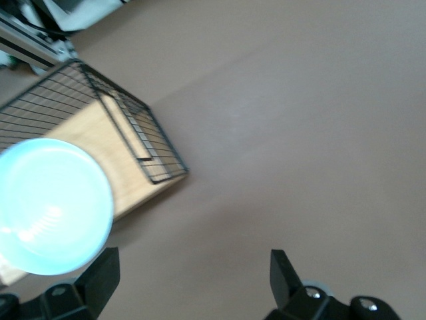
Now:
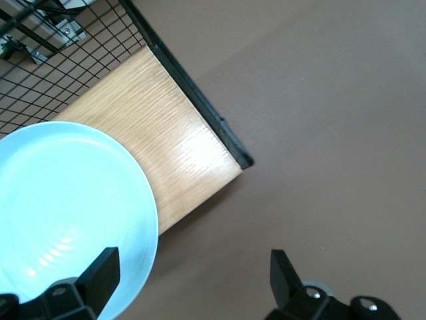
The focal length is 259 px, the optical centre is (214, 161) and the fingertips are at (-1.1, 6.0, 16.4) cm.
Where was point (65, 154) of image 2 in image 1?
[53, 159]
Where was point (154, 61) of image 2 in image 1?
[115, 104]
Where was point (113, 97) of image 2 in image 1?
[89, 123]
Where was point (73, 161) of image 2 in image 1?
[58, 164]
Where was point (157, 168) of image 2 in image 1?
[116, 173]
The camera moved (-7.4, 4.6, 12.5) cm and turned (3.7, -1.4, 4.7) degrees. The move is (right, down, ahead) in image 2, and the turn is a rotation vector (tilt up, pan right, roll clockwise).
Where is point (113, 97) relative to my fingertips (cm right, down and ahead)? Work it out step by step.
Same point in image 1: (89, 123)
Lens distortion: small
Without the rotation = (89, 123) rotated by (-3.7, 1.4, -4.7) degrees = (95, 150)
Parallax in y = 150 − 97 = 53 px
Pixels from centre = 150 − 161 = -11 px
Depth = (focal length × move down − pixels from centre × move ahead) ÷ parallax = (259 × 4.6 − (-11) × 12.5) ÷ 53 = (1191.4 − (-137.5)) ÷ 53 = 1328.9 ÷ 53 = 25.1 cm
Right of the camera = (x − centre x) × depth ÷ focal length = (113 − 214) × 25.1 ÷ 259 = -9.8 cm
Down from the camera = (y − centre y) × depth ÷ focal length = (97 − 161) × 25.1 ÷ 259 = -6.2 cm
From the fingertips = (right, down, depth) − fingertips = (-9.8, -6.2, 25.1) − (-1.1, 6.0, 16.4) = (-8.7, -12.2, 8.7) cm
Between the fingers? no
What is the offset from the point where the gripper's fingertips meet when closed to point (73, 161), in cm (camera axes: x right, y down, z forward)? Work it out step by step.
Same point in image 1: (58, 164)
Lens distortion: small
Without the rotation = (58, 164) rotated by (-3.7, 1.4, -4.7) degrees = (67, 193)
Parallax in y = 193 − 161 = 32 px
Pixels from centre = 193 − 161 = 32 px
Depth = (focal length × move down − pixels from centre × move ahead) ÷ parallax = (259 × 4.6 − 32 × 12.5) ÷ 32 = (1191.4 − 400) ÷ 32 = 791.4 ÷ 32 = 24.7 cm
Right of the camera ≈ -13.6 cm
Down from the camera ≈ 0.0 cm
From the fingertips = (right, down, depth) − fingertips = (-13.6, 0.0, 24.7) − (-1.1, 6.0, 16.4) = (-12.5, -6.0, 8.3) cm
Between the fingers? no
